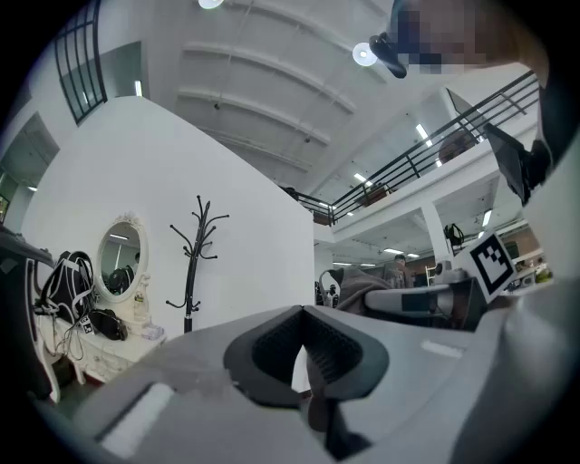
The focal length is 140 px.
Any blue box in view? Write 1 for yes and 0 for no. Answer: 0
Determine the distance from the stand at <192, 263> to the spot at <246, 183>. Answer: Approx. 3.1 ft.
